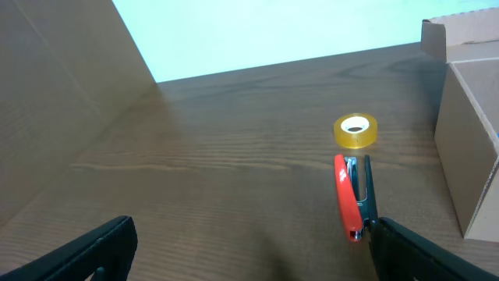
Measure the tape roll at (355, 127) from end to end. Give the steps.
Actual size ≈ 5.3 cm
Edges: (334, 131), (376, 131)
Size in pixels = 376 - 334 = 42 px
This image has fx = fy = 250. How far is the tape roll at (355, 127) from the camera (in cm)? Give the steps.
Distance = focal length * actual size / size in pixels = 250 * 5.3 / 42 = 31.5 cm
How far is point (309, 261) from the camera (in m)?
0.24
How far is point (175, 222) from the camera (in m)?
0.32
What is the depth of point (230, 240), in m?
0.28
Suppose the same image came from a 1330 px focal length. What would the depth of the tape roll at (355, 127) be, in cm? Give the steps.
Distance = focal length * actual size / size in pixels = 1330 * 5.3 / 42 = 167.8 cm
